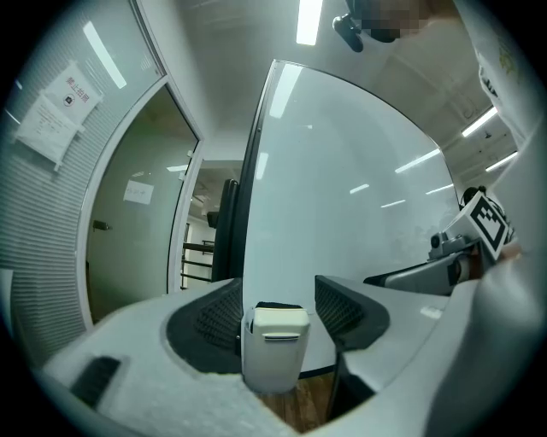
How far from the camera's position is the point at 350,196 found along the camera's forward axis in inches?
8.33

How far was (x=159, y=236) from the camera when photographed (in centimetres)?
101.8

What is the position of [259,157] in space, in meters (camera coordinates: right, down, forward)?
(-0.026, -0.099, 0.199)

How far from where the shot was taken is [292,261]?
6.93 inches

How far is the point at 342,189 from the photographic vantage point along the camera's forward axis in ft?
0.69

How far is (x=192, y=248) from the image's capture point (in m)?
1.33

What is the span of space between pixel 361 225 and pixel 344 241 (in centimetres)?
4.7

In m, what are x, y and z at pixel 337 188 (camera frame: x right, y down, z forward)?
(0.108, -0.052, 0.210)

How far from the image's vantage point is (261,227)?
179mm

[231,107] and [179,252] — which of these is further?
[231,107]

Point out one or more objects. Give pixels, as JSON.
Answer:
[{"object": "eraser", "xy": [275, 329]}]

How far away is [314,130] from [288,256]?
0.819 feet

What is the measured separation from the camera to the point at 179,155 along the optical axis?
3.770 ft

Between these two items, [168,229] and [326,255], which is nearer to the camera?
[326,255]

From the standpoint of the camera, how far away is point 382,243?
0.20m

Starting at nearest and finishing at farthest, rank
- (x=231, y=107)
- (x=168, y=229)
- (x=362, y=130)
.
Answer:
1. (x=362, y=130)
2. (x=168, y=229)
3. (x=231, y=107)

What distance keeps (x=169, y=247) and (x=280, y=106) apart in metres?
1.58

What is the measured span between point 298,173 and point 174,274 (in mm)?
1589
